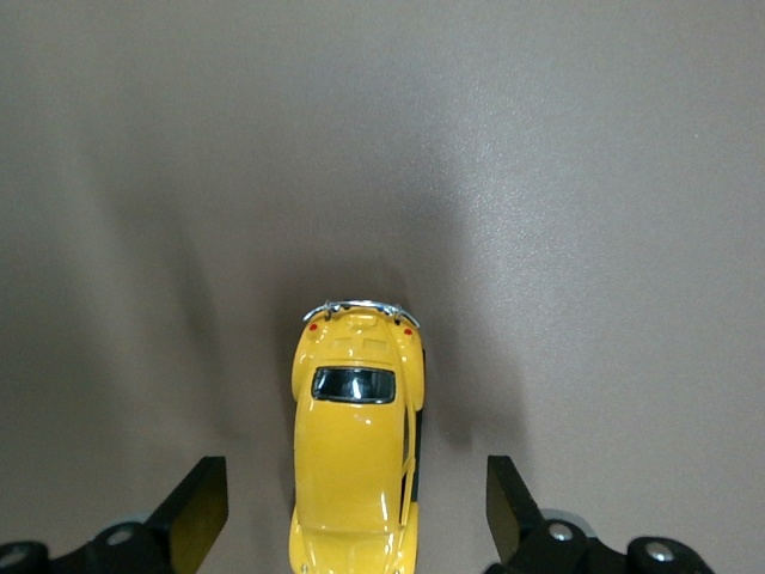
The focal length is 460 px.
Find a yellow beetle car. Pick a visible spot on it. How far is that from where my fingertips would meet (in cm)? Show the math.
Where the fingertips would meet: at (357, 467), depth ≈ 16.4 cm
Yellow beetle car: at (360, 355), depth ≈ 14.3 cm
Ahead = object depth - fingertip depth = 14.3 - 16.4 = -2.1 cm
Right of the fingertips ≈ 0.2 cm
Down from the fingertips ≈ -4.3 cm
Distance = √(ahead² + right² + down²) = √((-2.1)² + 0.2² + (-4.3)²) = 4.8 cm
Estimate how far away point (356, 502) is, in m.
0.142
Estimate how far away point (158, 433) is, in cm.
18.4
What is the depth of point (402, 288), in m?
0.171
